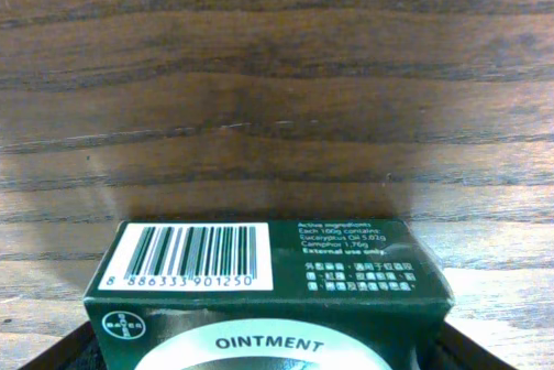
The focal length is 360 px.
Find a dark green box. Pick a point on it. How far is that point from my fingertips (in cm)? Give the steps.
Where the fingertips would meet: at (251, 312), depth ≈ 9.5 cm
Dark green box: at (277, 301), depth ≈ 6.0 cm
Forward = object depth - fingertip depth = 6.0 - 9.5 = -3.5 cm
Right of the fingertips ≈ 0.5 cm
Down from the fingertips ≈ -1.4 cm
Total distance = √(forward² + right² + down²) = √((-3.5)² + 0.5² + (-1.4)²) = 3.8 cm
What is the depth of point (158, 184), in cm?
7.7
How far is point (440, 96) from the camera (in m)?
0.067
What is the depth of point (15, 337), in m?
0.102
